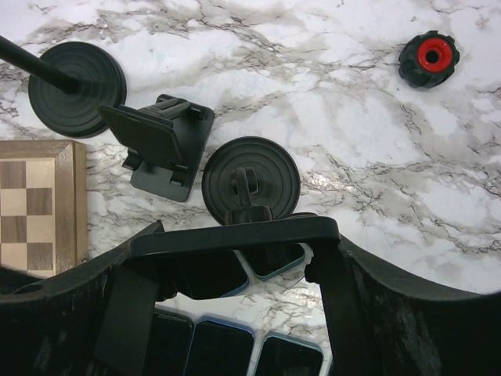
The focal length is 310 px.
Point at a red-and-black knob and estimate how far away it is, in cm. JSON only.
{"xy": [428, 59], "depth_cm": 33.2}
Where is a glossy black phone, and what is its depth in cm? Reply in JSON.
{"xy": [284, 356], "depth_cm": 34.6}
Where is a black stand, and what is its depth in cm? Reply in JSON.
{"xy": [75, 78], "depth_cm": 34.5}
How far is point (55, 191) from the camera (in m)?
0.343
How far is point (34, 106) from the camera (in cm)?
35.6
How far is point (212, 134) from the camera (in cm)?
36.2
